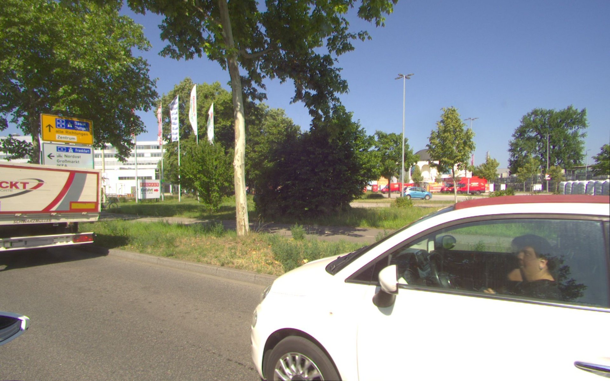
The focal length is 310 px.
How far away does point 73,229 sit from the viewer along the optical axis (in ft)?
25.7

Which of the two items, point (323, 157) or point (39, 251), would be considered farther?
point (323, 157)

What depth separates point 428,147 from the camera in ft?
67.9

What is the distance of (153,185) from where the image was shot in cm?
3471

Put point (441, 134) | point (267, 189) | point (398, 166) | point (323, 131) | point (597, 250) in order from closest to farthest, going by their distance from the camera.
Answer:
1. point (597, 250)
2. point (323, 131)
3. point (267, 189)
4. point (441, 134)
5. point (398, 166)

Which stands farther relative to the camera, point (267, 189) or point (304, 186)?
point (267, 189)

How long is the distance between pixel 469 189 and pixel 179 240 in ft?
173

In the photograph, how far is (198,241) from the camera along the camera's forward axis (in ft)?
30.6

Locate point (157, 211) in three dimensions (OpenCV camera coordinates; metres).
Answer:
(-10.77, 1.05, 22.65)

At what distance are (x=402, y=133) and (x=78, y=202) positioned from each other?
112 feet

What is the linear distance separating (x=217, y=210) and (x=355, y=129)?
14.1 metres

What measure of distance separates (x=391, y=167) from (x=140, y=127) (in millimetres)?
25116

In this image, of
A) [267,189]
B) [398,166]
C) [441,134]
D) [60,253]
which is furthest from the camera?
[398,166]

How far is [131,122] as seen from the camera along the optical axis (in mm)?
16565

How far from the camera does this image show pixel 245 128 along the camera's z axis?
27.5 feet

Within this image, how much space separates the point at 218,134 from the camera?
174 ft

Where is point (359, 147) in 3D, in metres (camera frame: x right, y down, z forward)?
(2.71, -2.37, 15.56)

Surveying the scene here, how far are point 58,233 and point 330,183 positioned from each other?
10.6 m

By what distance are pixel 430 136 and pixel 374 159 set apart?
6420mm

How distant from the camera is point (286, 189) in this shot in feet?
55.5

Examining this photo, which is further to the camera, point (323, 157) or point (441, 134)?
point (441, 134)

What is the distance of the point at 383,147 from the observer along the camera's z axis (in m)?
35.3

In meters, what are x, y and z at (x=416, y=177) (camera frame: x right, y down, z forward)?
(26.18, -4.28, 73.30)
